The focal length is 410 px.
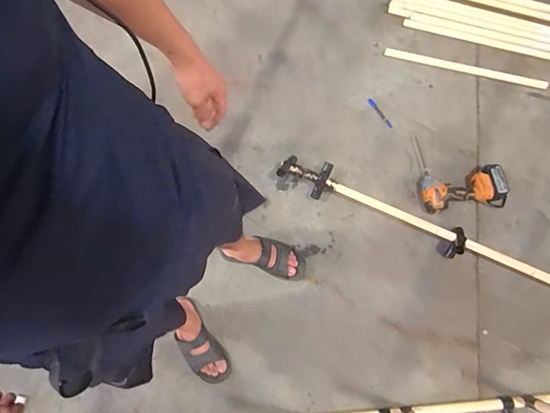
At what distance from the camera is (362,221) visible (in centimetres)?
137.2

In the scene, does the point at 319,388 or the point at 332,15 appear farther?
the point at 332,15

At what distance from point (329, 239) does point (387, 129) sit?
1.502 feet

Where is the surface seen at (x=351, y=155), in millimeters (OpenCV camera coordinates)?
(272, -184, 1444)

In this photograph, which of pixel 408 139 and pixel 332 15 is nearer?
pixel 408 139

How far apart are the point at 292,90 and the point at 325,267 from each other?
66.8 cm

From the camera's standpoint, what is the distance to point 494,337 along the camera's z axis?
1277mm

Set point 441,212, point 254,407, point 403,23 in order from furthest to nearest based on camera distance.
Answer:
point 403,23
point 441,212
point 254,407

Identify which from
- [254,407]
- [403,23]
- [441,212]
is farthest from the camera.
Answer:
[403,23]

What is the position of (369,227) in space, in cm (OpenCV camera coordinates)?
(31.8, 7.1, 136.9)

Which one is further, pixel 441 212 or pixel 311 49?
pixel 311 49

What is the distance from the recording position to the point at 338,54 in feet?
5.08

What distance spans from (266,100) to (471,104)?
74.4 cm

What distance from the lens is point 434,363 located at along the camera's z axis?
4.112 ft

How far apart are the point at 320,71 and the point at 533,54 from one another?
0.80 m

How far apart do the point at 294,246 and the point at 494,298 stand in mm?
649

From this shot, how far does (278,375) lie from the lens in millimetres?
1256

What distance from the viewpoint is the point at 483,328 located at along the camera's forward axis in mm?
1282

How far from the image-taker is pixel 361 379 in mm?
1244

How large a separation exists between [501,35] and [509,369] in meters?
1.20

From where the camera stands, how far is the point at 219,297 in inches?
52.04

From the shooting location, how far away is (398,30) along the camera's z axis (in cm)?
155.1

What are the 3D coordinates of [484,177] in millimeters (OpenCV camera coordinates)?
(699, -99, 1358)
